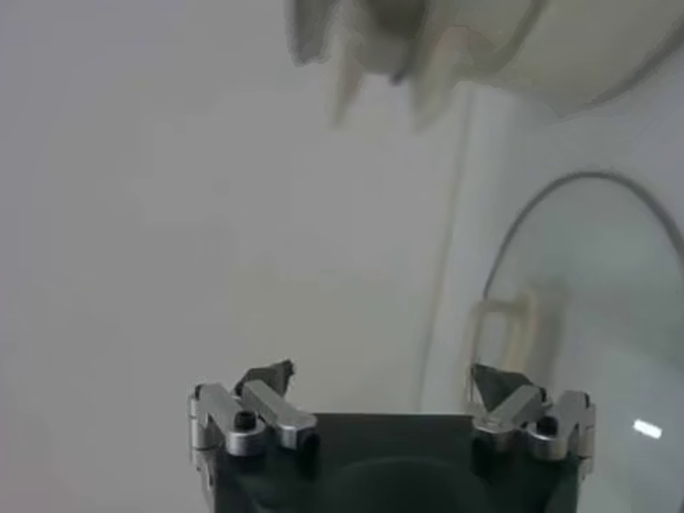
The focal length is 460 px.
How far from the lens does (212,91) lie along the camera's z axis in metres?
0.634

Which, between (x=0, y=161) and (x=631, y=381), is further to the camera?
(x=0, y=161)

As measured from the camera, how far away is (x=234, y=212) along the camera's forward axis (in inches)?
25.31

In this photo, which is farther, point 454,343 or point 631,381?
point 454,343

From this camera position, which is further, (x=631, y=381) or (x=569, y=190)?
(x=569, y=190)

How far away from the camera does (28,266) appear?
25.72 inches

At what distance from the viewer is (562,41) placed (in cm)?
24.6

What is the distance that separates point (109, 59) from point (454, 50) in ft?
1.824

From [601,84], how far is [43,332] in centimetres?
72.8

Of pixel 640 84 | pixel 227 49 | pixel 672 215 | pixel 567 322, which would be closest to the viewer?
pixel 672 215

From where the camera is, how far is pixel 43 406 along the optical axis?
2.192 ft

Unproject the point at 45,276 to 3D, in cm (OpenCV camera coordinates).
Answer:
(-41.3, 2.8, 65.6)

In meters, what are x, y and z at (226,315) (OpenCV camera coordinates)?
(-0.161, 0.083, 0.652)

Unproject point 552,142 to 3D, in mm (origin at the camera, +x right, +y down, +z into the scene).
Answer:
(177, -95, 376)

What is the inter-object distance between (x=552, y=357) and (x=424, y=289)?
1.005ft

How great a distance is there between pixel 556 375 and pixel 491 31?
244mm

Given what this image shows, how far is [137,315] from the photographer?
65.5 centimetres

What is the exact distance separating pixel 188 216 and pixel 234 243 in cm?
7.3

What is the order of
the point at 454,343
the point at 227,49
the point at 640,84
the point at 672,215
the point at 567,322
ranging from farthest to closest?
the point at 227,49, the point at 454,343, the point at 567,322, the point at 640,84, the point at 672,215

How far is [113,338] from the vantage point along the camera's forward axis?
658 mm

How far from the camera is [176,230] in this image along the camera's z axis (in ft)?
2.121

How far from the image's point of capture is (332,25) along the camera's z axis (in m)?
0.238

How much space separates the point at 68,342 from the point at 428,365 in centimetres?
50.8
